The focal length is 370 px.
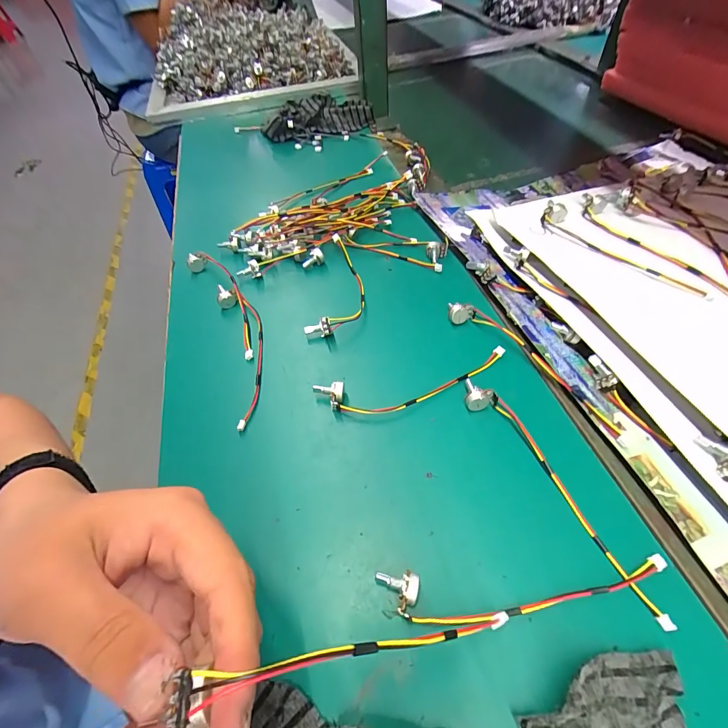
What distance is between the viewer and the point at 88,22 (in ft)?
3.46

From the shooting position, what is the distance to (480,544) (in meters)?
0.23

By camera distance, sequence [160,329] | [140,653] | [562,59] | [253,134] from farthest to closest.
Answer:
[160,329]
[562,59]
[253,134]
[140,653]

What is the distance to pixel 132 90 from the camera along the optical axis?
109.2 cm

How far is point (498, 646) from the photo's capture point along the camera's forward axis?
20.0cm

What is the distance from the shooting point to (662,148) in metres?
0.50

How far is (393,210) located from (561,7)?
0.78 meters

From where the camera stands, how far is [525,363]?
0.30 meters

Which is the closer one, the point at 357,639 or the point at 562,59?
the point at 357,639

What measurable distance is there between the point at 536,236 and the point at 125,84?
135.2cm

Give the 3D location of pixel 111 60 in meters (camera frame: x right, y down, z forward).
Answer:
(-0.751, -0.903, 1.095)

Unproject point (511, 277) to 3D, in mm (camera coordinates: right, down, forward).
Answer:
(144, -85, 360)

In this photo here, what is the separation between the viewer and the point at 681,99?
2.094 feet

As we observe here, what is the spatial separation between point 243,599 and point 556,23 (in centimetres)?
118.8

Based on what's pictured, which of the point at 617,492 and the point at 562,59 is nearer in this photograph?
the point at 617,492

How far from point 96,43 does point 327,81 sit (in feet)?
3.01

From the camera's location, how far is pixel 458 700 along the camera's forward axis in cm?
18.7

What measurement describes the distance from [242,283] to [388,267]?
0.16 m

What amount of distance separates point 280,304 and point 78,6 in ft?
4.52

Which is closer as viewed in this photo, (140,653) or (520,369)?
(140,653)

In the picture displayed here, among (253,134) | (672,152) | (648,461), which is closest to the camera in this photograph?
(648,461)

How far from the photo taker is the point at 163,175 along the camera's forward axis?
4.430 feet

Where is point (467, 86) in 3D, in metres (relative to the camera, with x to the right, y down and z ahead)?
(0.242, -0.649, 0.860)
